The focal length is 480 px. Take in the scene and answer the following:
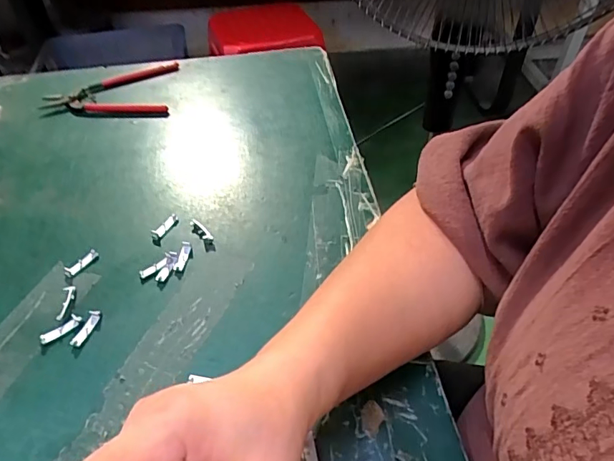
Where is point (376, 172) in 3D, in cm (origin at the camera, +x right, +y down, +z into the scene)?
(24.0, -19.8, 165.2)

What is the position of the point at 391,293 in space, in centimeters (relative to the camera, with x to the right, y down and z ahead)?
(4.9, 3.6, 27.6)

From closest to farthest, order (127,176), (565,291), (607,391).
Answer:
1. (607,391)
2. (565,291)
3. (127,176)

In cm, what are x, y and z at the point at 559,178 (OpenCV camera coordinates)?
(12.6, -2.6, 24.0)

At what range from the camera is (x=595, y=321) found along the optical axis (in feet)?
0.636

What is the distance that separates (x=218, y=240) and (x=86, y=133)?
0.760ft

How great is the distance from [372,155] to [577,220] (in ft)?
4.722

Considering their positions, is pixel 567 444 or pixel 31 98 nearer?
pixel 567 444

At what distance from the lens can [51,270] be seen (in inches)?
15.30

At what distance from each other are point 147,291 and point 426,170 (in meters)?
0.228

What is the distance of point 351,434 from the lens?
28.8 centimetres

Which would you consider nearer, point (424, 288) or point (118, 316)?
point (424, 288)

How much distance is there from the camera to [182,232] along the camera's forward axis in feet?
1.352

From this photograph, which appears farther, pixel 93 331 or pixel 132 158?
pixel 132 158

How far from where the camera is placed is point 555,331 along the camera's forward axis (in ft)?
0.690

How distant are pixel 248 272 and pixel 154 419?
0.202 metres

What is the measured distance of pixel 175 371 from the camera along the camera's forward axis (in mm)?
321

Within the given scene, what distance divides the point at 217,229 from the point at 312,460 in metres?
0.209

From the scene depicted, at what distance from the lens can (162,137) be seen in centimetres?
51.5

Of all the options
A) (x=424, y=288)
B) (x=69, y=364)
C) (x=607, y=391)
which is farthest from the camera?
(x=69, y=364)

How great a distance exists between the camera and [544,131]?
9.35 inches

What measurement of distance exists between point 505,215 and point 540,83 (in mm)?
2000

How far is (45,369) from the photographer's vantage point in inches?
12.84
